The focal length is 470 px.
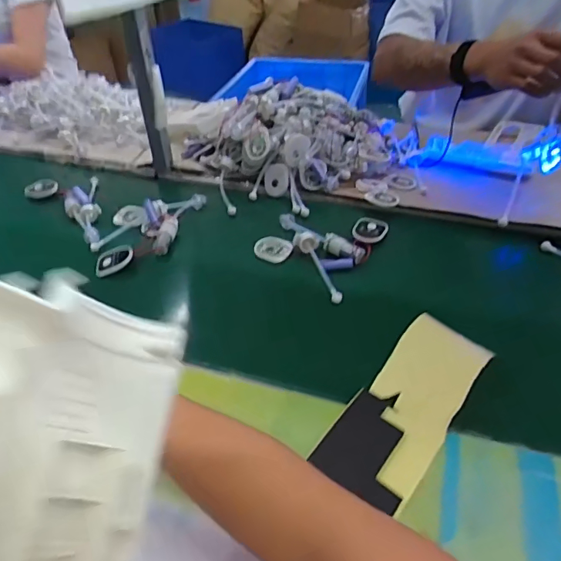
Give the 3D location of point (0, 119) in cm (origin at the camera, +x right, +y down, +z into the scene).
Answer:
(-68.9, -39.7, 115.3)

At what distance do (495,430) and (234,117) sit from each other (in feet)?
2.48

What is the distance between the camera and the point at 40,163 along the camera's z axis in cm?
105.6

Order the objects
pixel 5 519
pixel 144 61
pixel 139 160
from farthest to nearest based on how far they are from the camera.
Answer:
pixel 139 160, pixel 144 61, pixel 5 519

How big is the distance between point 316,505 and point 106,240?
0.62 meters

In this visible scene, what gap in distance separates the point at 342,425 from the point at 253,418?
0.10 metres

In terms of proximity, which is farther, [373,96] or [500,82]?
[373,96]

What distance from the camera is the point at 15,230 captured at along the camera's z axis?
1077 mm

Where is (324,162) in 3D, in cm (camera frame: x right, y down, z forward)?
(8.2, -22.2, 88.4)

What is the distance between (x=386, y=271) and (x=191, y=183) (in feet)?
1.66

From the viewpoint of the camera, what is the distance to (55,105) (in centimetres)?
107.7

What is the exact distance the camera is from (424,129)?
1238mm

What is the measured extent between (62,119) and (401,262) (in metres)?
0.85

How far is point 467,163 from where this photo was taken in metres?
0.99

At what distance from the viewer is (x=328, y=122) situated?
0.91 m

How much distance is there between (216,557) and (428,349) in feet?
1.00

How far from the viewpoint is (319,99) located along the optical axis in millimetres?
1003

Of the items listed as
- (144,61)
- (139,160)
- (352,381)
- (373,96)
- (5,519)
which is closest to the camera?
(5,519)

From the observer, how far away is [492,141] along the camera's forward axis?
43.55 inches

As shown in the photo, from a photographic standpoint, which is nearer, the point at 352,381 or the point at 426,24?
the point at 352,381

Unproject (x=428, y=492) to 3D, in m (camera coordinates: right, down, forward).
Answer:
(0.137, 0.197, 0.436)

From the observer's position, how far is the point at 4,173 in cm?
106.9

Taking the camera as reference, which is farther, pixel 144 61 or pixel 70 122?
pixel 70 122
